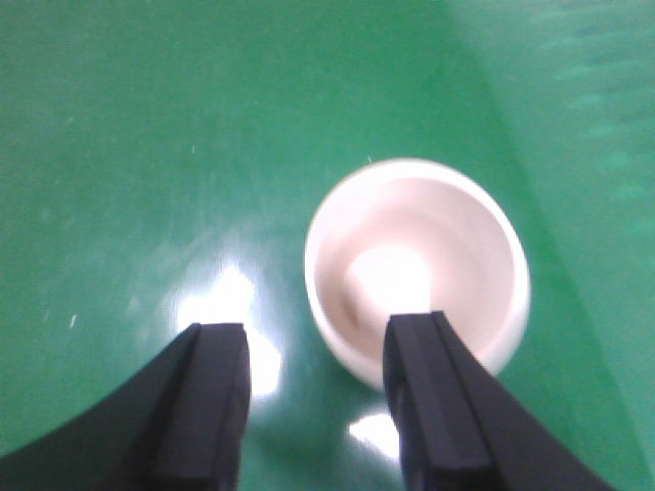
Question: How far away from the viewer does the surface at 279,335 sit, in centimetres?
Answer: 28.1 centimetres

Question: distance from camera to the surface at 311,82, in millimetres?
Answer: 315 millimetres

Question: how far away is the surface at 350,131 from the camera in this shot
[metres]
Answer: 0.307 metres

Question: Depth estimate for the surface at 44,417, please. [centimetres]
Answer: 27.3 centimetres

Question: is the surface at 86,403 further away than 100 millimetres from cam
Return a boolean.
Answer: true

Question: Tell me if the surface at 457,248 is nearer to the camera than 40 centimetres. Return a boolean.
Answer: true

